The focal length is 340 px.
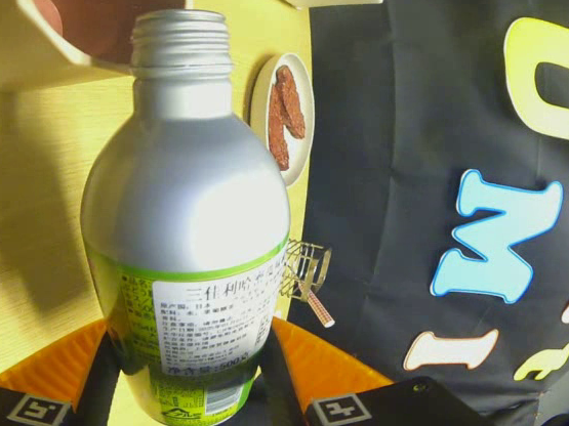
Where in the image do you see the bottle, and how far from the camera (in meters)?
[185,217], 0.073 meters

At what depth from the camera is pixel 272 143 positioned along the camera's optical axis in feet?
1.36

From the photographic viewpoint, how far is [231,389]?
0.12 metres

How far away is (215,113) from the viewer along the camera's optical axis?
8.2 centimetres

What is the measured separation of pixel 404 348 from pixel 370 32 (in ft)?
2.88

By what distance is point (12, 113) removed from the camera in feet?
0.46

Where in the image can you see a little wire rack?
[308,268]

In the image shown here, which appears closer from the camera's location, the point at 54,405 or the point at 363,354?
the point at 54,405

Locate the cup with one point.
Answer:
(40, 11)

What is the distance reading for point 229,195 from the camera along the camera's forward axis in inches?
3.08

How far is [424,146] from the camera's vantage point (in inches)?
26.44

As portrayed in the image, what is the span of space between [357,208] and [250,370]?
0.66m

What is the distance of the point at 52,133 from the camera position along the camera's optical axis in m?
0.17

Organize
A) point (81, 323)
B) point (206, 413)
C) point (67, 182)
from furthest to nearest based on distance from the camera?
point (81, 323)
point (67, 182)
point (206, 413)

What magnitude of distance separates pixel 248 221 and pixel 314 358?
69 millimetres

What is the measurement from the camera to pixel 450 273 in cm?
72.0

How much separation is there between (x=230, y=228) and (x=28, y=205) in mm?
166

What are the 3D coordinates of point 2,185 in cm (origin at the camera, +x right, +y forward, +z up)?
(-16.2, 14.5, 1.6)

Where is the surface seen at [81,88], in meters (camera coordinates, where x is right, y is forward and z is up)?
(-0.133, 0.182, 0.098)

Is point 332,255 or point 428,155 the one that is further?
point 332,255

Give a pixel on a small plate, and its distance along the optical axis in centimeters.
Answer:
(262, 85), 37.7 centimeters
